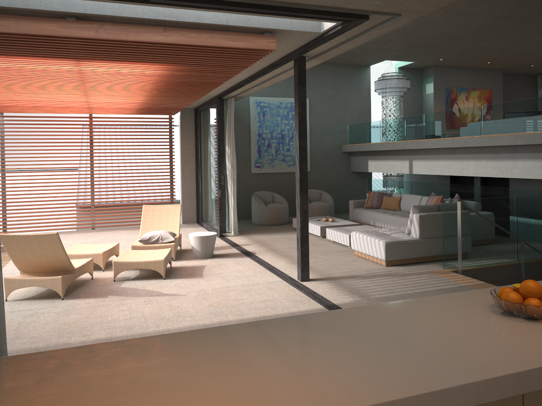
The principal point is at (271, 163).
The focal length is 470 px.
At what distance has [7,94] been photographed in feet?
25.6

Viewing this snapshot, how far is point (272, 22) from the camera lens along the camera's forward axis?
4.78 meters

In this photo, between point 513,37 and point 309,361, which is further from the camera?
point 513,37

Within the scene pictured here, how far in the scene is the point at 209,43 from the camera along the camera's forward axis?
4650 mm

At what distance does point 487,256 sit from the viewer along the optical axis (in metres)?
6.92

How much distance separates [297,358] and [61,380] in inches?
31.6

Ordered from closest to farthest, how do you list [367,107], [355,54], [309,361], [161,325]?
1. [309,361]
2. [161,325]
3. [355,54]
4. [367,107]

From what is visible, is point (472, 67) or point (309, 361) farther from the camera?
point (472, 67)

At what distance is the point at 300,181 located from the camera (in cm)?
609

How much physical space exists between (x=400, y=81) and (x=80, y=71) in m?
9.51

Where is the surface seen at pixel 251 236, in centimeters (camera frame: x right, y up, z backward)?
(-41, -152, -974)

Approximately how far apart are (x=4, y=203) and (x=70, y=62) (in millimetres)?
6818

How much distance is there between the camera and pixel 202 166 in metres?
11.3

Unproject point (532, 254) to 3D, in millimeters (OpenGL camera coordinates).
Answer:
(4040, -1402, -7220)

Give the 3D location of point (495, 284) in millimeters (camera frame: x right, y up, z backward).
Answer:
(3281, -1767, -6830)

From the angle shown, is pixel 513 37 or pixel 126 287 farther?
pixel 513 37

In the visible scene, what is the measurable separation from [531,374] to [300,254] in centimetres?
457

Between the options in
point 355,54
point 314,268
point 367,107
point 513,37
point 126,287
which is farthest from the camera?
point 367,107

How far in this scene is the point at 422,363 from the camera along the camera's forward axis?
1.62 meters

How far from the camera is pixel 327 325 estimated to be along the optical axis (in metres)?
2.01

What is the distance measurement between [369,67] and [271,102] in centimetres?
329

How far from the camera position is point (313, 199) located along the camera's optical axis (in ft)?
39.5

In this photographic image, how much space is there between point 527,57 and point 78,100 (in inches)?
459
